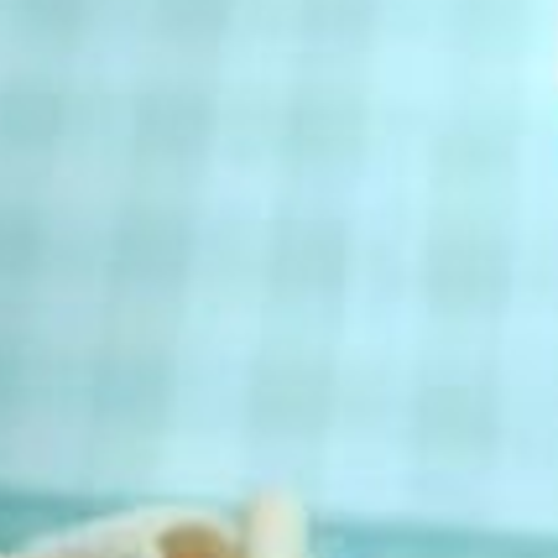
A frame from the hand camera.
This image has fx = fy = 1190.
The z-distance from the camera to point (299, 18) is 26 inches.
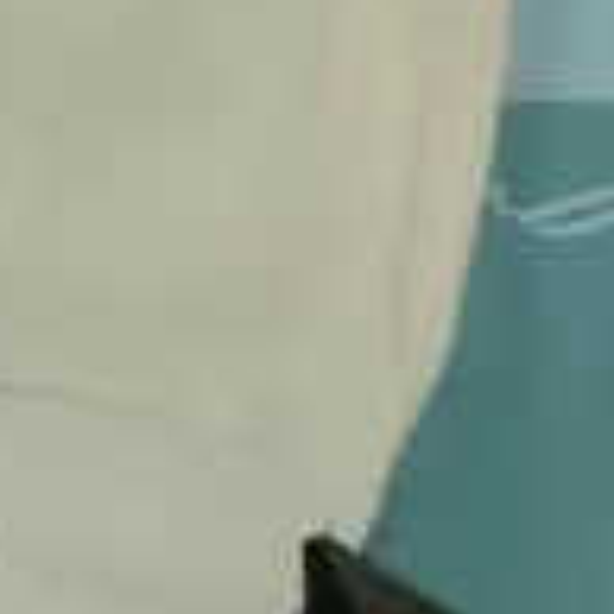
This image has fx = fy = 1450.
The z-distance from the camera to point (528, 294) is 11 inches.
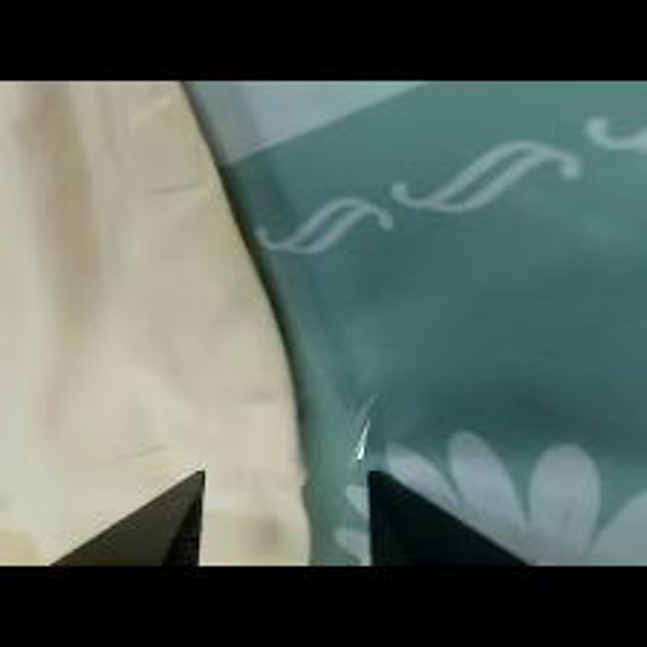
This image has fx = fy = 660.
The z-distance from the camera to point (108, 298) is 9 inches.
